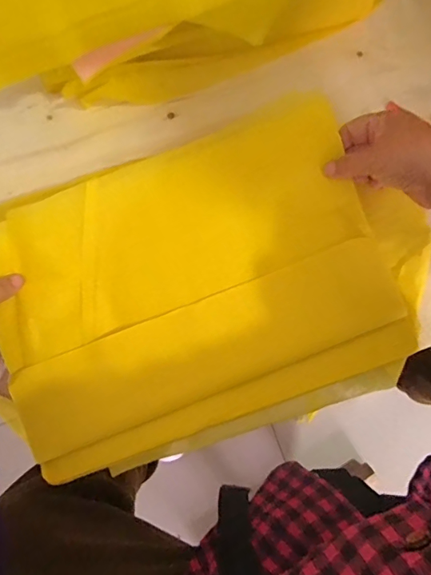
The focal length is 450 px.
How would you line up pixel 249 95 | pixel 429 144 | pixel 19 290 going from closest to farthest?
pixel 429 144, pixel 19 290, pixel 249 95

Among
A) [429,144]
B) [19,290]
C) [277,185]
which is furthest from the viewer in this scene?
[277,185]

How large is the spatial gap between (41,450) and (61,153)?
0.301 m

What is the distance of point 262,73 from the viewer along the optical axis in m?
0.487

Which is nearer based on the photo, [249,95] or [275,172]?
[275,172]

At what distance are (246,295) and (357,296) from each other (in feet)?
0.339

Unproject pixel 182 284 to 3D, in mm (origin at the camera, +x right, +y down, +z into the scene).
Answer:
(-32, -3, 424)

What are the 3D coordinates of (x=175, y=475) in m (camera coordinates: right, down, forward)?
(-0.072, 0.331, 0.786)

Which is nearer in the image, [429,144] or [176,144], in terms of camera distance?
[429,144]

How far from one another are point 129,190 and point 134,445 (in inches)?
9.31

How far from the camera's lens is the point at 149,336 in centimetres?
41.3

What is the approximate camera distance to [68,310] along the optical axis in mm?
406

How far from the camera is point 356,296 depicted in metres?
0.425

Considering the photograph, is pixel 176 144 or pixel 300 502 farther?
pixel 176 144

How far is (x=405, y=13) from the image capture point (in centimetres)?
52.0

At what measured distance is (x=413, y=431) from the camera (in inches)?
29.58

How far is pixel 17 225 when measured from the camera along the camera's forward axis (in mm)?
388

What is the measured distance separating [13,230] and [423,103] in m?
0.441

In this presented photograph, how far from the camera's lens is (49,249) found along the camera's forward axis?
40.2 centimetres

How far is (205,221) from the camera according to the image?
16.86 inches

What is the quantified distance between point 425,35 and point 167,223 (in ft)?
1.216

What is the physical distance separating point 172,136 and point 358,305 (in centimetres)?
26.2

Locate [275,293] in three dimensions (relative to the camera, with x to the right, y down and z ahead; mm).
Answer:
(55, 5, 424)
